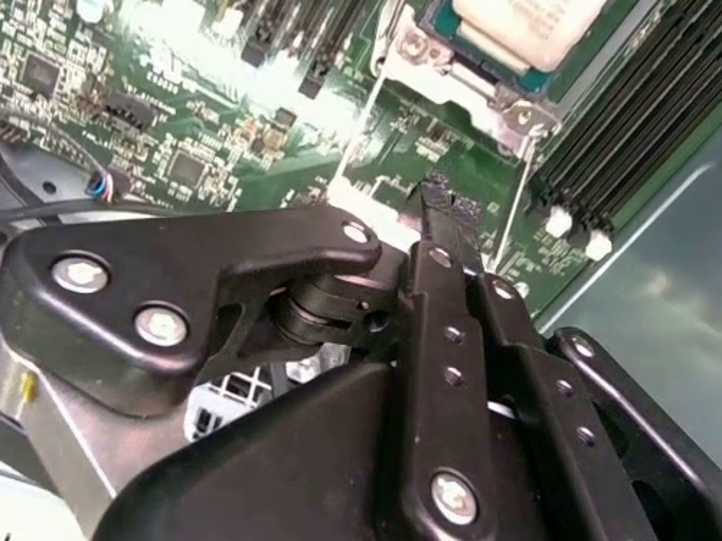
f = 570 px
Can you tell if the point at 304,152 is more than 40 cm away from the camera?
no
Can you tell if the point at 28,261 is more than 3 cm away from the camera?
yes
Can you tell if the point at 366,152 is more than 10 cm away from the camera?
yes
Can you tell if the point at 500,191 is more than 60 cm away from the camera?
no
Can you tell if the point at 332,492 is more than 4 cm away from the camera?
yes
Can you tell if the point at 548,367 is more than 5.4 cm away from the camera?
yes
The point at 699,537 and the point at 304,152: distance? I need it in centimetres.
17.5 cm
Find the depth of the point at 699,537. I need it in centimetres.
8.7 cm
